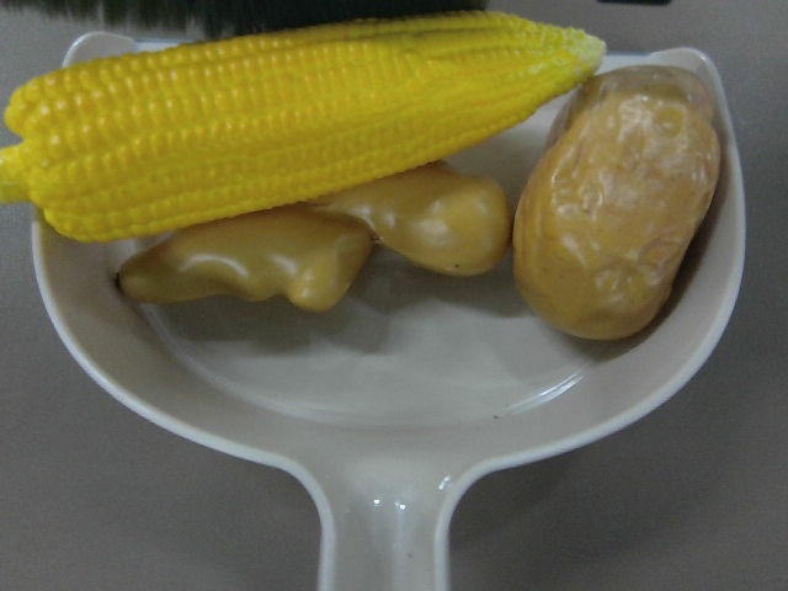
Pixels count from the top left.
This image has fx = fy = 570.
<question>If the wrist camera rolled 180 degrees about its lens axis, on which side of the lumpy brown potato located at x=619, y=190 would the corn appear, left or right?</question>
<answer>right</answer>
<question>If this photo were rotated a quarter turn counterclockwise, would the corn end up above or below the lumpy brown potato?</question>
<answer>below</answer>
